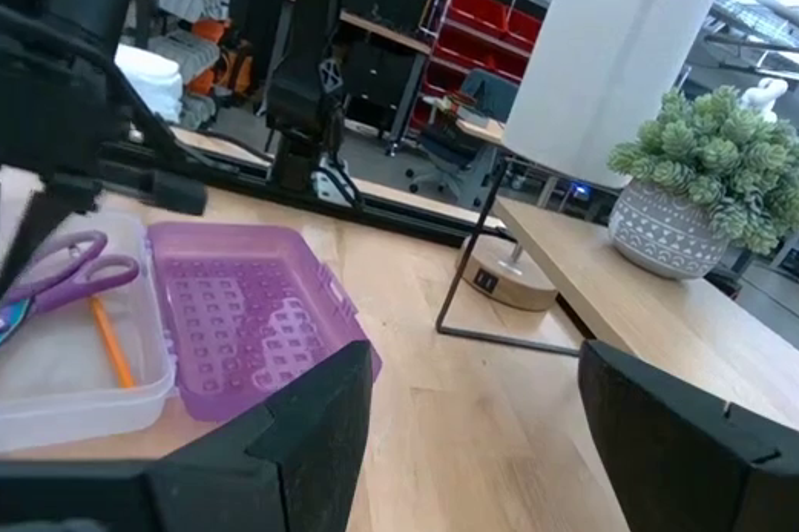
Query: Tell me how much farther the gripper must advance to line up with the purple-handled scissors. Measure in cm.
Result: 19.0 centimeters.
Query: Quick one: lateral offset from the jaws to the purple-handled scissors? Measure in cm.
Result: Left 26.1 centimeters.
